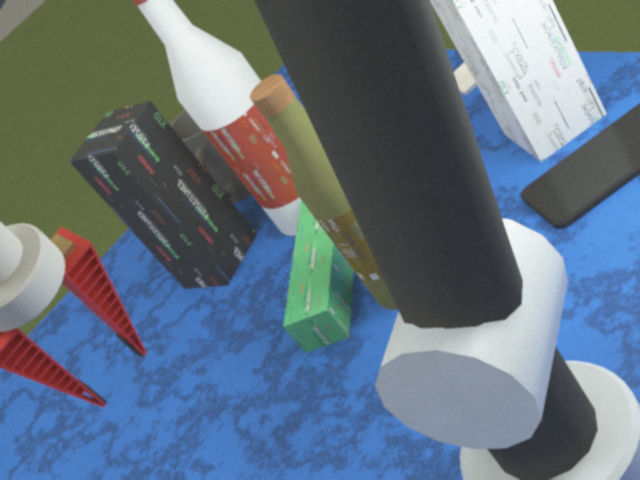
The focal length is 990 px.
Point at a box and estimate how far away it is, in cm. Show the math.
Position in the image: (317, 288)
Endpoints: (291, 274), (352, 283)
Size in pixels = sqrt((352 - 291)^2 + (283 - 274)^2) = 62 px
Real size: about 5.7 cm
Depth = focal length * real size / size in pixels = 990 * 5.7 / 62 = 91.0 cm
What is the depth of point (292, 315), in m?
0.868
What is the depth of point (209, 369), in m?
0.946
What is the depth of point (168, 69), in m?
3.591
